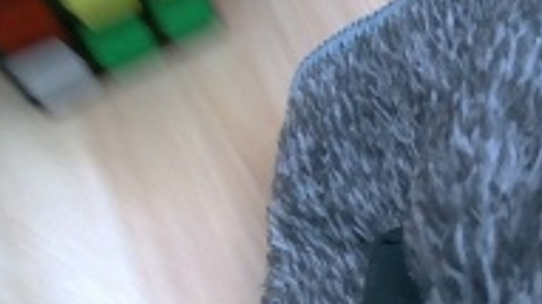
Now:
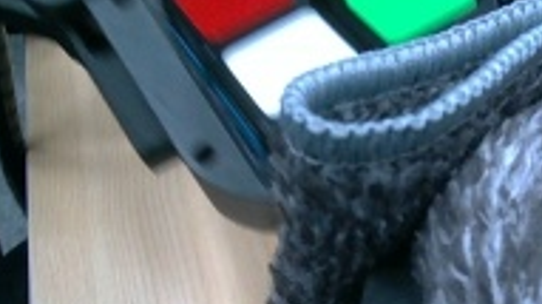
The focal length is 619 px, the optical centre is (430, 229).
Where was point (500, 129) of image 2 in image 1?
moved
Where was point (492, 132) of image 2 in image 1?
moved
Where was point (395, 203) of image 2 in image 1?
moved
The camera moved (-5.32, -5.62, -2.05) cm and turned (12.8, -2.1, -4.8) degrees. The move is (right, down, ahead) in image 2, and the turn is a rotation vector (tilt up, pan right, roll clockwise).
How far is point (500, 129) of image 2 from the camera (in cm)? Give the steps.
Same point in image 1: it moved, so can't triangulate
Depth ≈ 8.3 cm
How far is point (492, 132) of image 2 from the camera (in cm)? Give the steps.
Same point in image 1: it moved, so can't triangulate
Depth ≈ 8.3 cm
